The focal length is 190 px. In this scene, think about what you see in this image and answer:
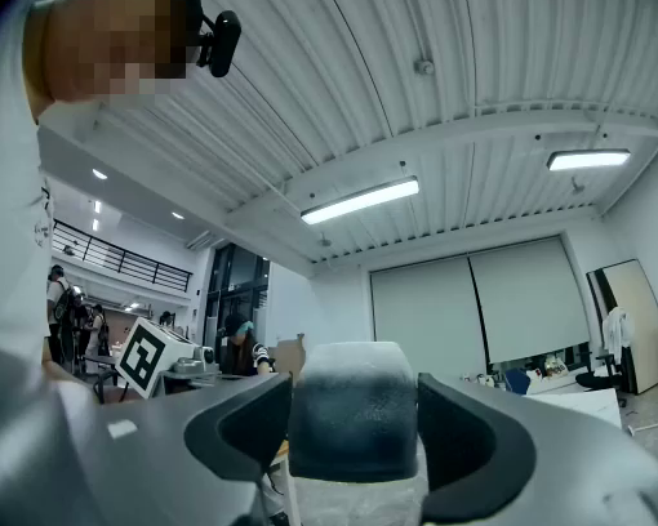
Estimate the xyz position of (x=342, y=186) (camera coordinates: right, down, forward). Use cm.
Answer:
(13.9, -87.4, 215.6)

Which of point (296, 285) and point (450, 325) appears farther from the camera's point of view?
point (296, 285)

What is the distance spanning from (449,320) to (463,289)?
0.585 metres

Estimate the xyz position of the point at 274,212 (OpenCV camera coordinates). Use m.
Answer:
(-0.735, -0.680, 2.583)

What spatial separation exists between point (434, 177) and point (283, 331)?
3.972m

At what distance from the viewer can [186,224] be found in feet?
21.557

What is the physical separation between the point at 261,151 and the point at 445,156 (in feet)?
5.881

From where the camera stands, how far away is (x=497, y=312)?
91.80 inches

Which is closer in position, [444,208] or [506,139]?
[506,139]

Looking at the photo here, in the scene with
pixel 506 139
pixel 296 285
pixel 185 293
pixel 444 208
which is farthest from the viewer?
pixel 185 293

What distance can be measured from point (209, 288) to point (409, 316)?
7.178 metres

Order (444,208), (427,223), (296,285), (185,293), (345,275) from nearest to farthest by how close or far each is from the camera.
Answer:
(444,208) < (427,223) < (345,275) < (296,285) < (185,293)

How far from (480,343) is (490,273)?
118.3 centimetres

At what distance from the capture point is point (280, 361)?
380.3cm

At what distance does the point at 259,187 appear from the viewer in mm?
2172

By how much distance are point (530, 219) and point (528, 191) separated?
0.790 metres

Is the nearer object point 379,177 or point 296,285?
point 379,177

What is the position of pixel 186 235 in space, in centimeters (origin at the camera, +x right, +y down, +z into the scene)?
(-572.8, -117.8, 713.5)

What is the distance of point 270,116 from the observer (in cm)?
140.3

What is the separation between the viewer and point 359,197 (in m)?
1.785

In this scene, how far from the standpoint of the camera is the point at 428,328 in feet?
9.324

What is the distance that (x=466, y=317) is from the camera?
2588 mm

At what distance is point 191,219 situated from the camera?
7.406 feet
